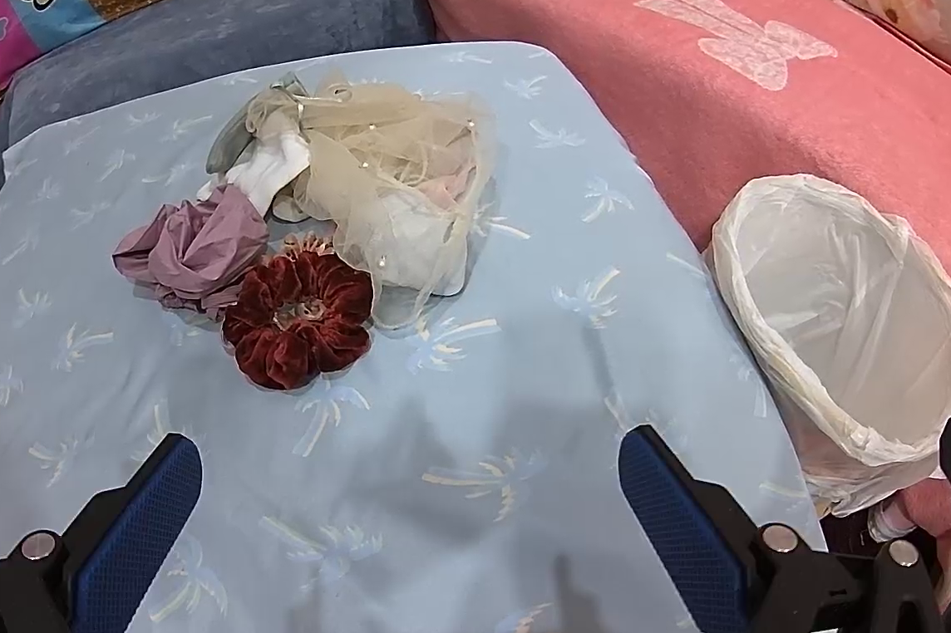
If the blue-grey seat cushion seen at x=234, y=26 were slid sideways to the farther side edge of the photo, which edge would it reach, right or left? right
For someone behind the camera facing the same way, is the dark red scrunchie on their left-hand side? yes
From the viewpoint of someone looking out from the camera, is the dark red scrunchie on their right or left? left
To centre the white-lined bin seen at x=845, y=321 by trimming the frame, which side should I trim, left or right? left
